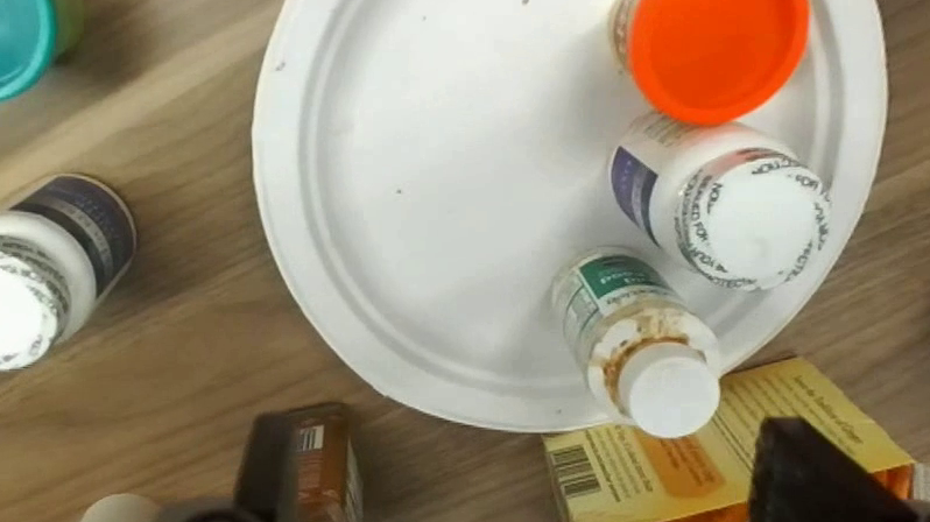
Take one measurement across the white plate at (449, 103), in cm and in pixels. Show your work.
Actual size ≈ 21.9 cm
Edges: (255, 167), (875, 167)
Size in the image = 875 - 255 = 620 px
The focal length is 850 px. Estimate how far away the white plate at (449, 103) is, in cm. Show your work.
Distance = focal length * actual size / size in the image = 850 * 21.9 / 620 = 30.0 cm
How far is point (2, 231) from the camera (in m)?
0.26
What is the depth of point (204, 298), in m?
0.34
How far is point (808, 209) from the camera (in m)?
0.24
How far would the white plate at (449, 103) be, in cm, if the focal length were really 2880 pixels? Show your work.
Distance = focal length * actual size / size in the image = 2880 * 21.9 / 620 = 101.7 cm
